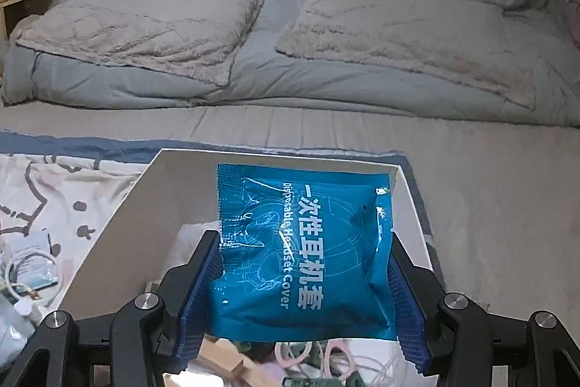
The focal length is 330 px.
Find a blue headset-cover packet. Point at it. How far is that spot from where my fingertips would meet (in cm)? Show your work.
Where the fingertips would meet: pixel (304, 245), depth ≈ 12.9 cm
Blue headset-cover packet: pixel (298, 251), depth ≈ 9.7 cm
Forward = object depth − fingertip depth = 9.7 − 12.9 = -3.2 cm
Right of the fingertips ≈ -0.2 cm
Down from the fingertips ≈ -0.7 cm
Distance = √(forward² + right² + down²) = √((-3.2)² + (-0.2)² + (-0.7)²) = 3.3 cm
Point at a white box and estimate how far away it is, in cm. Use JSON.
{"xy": [140, 193], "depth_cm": 29.2}
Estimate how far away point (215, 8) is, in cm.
76.6
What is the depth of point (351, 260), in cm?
9.9
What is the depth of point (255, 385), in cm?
21.6
